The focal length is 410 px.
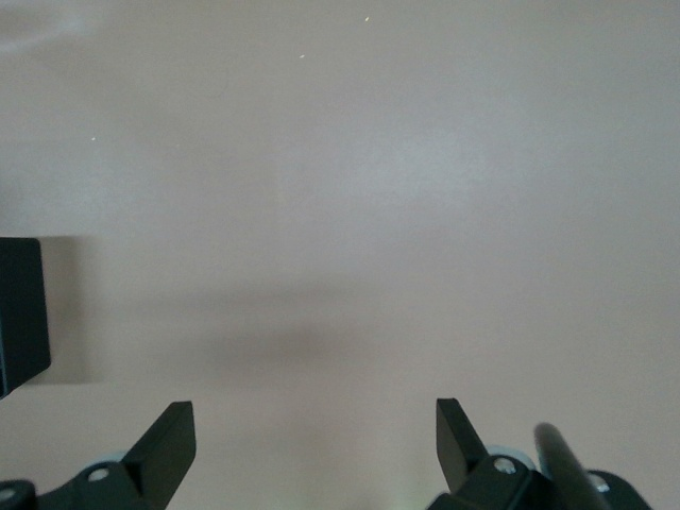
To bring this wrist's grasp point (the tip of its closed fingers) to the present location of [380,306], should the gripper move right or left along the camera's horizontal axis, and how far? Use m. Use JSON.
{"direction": "right", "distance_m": 0.072}

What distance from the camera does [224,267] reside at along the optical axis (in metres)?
0.670

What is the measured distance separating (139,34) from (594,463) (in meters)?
1.014

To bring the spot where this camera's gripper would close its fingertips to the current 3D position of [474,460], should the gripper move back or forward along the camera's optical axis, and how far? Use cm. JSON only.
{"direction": "back", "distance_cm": 4.9}

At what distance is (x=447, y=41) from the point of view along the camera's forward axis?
0.620 metres

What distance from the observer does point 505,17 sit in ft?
2.010

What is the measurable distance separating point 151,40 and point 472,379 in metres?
0.745

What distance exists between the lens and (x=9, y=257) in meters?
0.592

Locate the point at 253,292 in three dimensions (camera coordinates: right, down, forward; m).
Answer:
(-0.146, 0.059, 0.672)

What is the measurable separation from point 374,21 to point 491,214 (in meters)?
0.345

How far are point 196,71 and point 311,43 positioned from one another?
18.7cm

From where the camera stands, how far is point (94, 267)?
67.8cm

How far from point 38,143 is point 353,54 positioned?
52.6 centimetres

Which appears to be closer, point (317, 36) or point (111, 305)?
point (317, 36)

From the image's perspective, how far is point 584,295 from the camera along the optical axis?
0.652 metres

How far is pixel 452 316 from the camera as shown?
2.177 feet

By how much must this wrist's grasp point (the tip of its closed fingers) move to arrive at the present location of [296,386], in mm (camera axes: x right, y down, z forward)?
(-66, 157, 522)

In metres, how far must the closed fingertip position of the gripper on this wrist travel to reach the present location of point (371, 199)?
0.511

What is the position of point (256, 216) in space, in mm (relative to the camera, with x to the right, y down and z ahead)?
(-138, -65, 659)

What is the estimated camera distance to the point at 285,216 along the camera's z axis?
0.657m

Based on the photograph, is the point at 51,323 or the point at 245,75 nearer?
the point at 245,75

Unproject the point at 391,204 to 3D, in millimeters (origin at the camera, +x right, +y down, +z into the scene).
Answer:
(77, -82, 649)

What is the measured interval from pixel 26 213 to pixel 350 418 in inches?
25.04

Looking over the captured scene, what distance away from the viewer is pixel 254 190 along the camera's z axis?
655 mm
